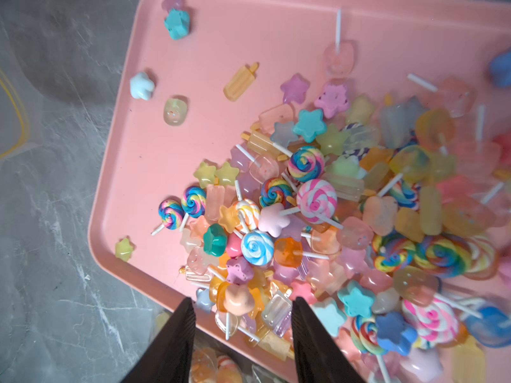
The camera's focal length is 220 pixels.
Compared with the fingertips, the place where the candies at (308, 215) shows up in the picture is higher.
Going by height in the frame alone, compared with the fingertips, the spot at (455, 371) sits lower.
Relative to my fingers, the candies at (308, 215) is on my right.
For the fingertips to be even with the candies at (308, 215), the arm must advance 2.3 inches.
